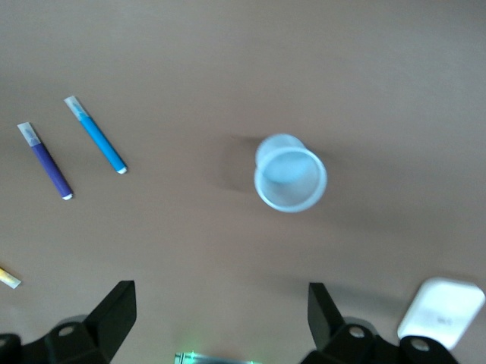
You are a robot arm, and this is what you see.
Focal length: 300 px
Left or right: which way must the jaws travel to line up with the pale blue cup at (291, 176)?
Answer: Right.
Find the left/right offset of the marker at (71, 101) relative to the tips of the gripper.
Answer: 24.4 cm to the left.
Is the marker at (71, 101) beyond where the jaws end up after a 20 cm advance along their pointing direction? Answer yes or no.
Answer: Yes.
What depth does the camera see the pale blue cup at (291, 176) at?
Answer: 47.7 cm.
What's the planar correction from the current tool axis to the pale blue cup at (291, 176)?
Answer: 8.9 cm to the right, 3.4 cm up.
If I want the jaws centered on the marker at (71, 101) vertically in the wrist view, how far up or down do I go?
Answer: 14.8 cm up.
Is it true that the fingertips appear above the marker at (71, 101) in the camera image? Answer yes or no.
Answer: No.
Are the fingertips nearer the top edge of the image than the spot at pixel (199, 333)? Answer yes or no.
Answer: Yes.
